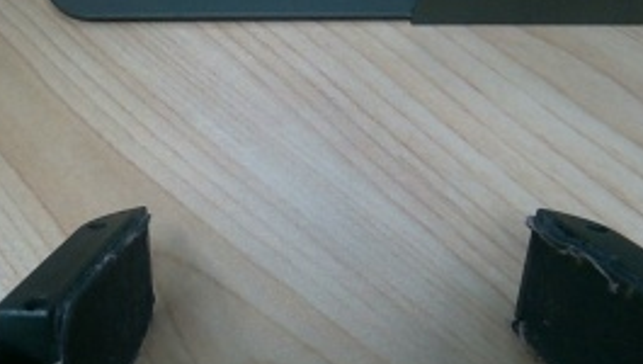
Find the depth of the spot at x=598, y=132.
A. 51.4 cm
B. 13.1 cm
C. 26.0 cm
D. 101.7 cm
B
How far from the camera would you say the spot at x=641, y=280 is?
A. 11.4 cm
B. 6.6 cm
C. 2.2 cm
D. 3.8 cm
B
From the spot at x=501, y=158, how far is the spot at x=484, y=44?
A. 5.2 cm
B. 3.7 cm
B
depth from camera for the spot at x=129, y=243
A. 14.1 cm
B. 7.9 cm
C. 4.4 cm
D. 2.4 cm
B
Camera-to-spot at x=457, y=144 range?
A. 5.2 cm
B. 12.7 cm
C. 19.9 cm
D. 8.1 cm
B
Does the spot at x=484, y=44 lie farther from the camera than the spot at x=501, y=158?
A. Yes
B. No
A
Depth reading at the spot at x=292, y=54?
A. 14.0 cm
B. 7.6 cm
C. 4.2 cm
A
Find the distance between the spot at x=641, y=280 and the spot at x=457, y=144.
A. 27.9 cm
B. 57.9 cm
C. 6.5 cm
D. 13.5 cm
C
